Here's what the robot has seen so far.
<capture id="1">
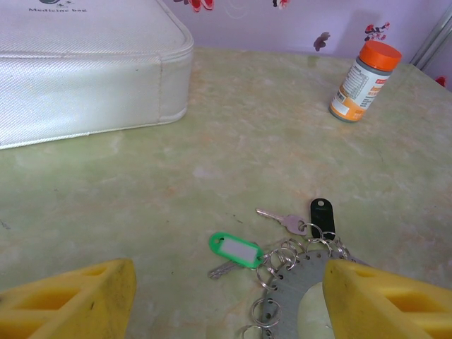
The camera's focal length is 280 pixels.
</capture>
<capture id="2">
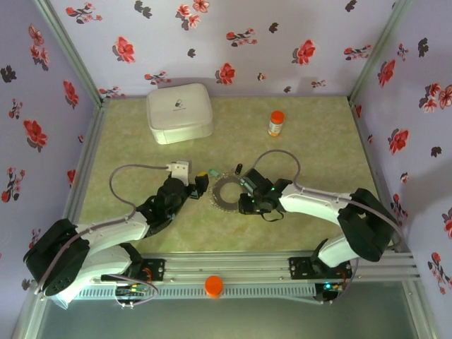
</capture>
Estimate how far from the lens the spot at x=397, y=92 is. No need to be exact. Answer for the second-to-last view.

56 cm

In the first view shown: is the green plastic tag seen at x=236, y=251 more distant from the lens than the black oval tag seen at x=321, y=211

No

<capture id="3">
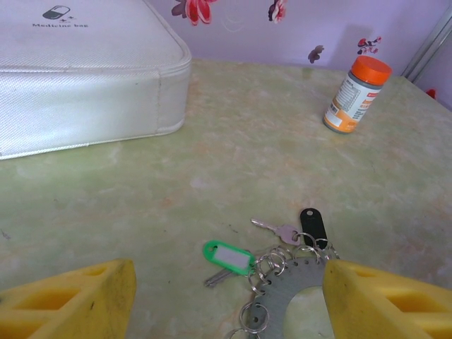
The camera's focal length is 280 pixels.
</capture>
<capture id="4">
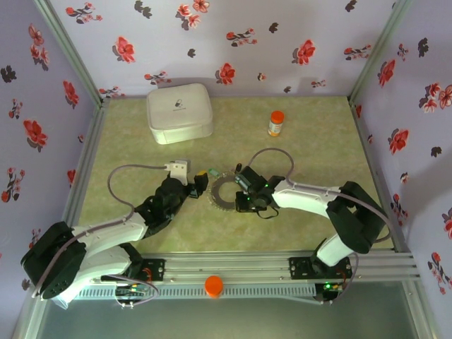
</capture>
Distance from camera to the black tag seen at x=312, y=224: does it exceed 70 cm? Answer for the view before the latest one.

No

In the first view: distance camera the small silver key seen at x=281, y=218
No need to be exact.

28 cm

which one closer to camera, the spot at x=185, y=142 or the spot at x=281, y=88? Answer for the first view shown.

The spot at x=185, y=142

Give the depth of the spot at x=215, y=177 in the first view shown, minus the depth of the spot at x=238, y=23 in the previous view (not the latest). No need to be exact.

-23 cm

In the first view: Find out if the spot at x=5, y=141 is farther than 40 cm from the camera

No

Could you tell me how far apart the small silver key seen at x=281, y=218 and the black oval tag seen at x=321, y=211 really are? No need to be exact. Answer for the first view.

5 cm

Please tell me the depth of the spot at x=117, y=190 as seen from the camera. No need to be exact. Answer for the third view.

27 cm

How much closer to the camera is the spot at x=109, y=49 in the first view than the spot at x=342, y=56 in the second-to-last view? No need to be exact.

39 cm

